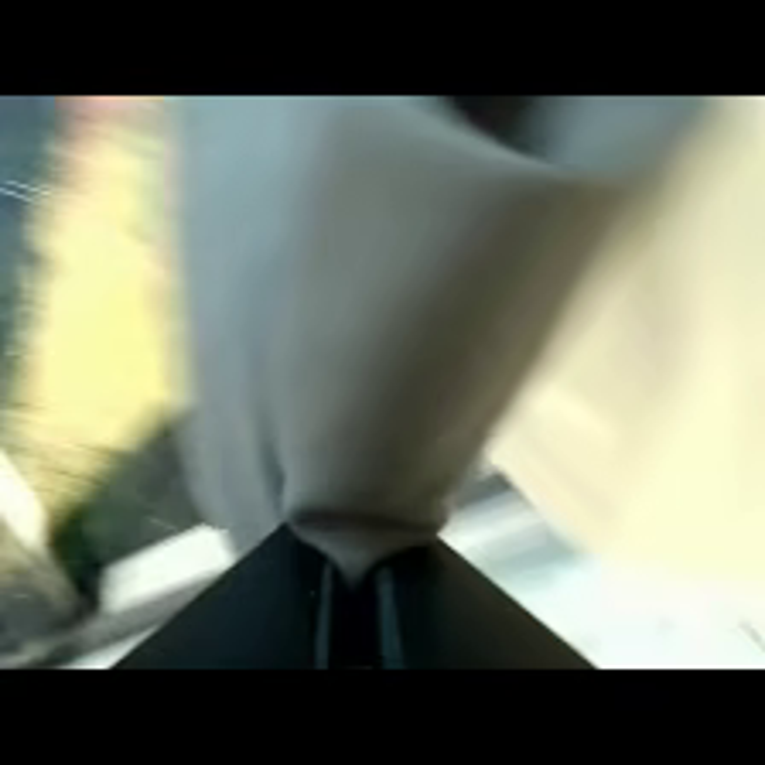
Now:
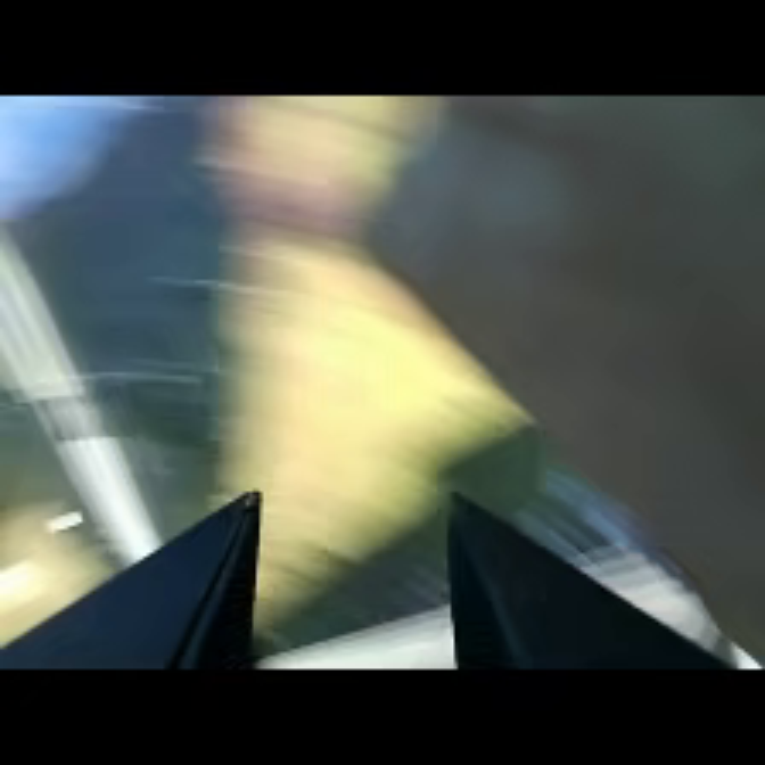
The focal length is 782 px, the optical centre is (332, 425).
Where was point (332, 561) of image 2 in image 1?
[127, 464]
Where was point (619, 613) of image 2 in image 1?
on the gripper
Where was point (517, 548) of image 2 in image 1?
on the gripper
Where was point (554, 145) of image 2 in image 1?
out of view
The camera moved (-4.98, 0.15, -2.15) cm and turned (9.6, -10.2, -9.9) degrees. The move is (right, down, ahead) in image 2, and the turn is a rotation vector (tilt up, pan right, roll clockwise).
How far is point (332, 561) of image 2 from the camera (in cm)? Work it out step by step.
Same point in image 1: (127, 464)
Lens distortion: small
Corrected for the turn = (127, 464) rotated by (-9.6, 10.2, 9.9) degrees = (253, 570)
Disparity in x = 253 - 332 = -79 px
Pixels from centre = 253 - 332 = -79 px
Depth = (focal length · move right - pixels from centre · move ahead) / disparity = (782 · (-4.98) - (-79) · (-2.15)) / (-79) = (-3894.36 - 169.85) / (-79) = -4064.21 / (-79) = 51.4 cm
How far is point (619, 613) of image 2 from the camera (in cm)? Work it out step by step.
Same point in image 1: it moves with the camera, so can't triangulate
Depth ≈ 11.2 cm
